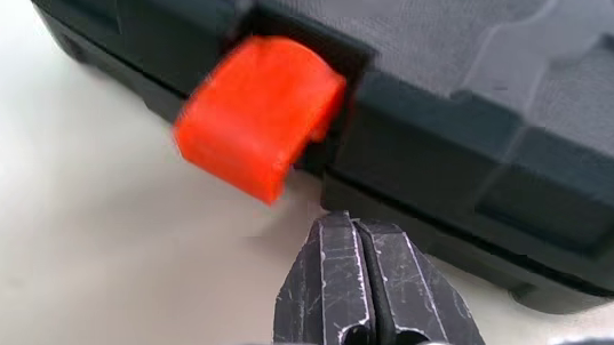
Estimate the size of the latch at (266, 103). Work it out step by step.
Physical span ≈ 3.6 cm
Edges: (214, 175), (307, 47)
Span in the image = √((307 − 214)² + (175 − 47)²) = 158 px
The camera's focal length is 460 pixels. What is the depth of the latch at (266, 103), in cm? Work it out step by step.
Depth = focal length × physical span / span in the image = 460 × 3.6 / 158 = 10.5 cm
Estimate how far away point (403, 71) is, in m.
0.097
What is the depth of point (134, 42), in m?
0.130
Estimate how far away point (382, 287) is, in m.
0.069
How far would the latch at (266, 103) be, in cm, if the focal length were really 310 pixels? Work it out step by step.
Depth = focal length × physical span / span in the image = 310 × 3.6 / 158 = 7.1 cm
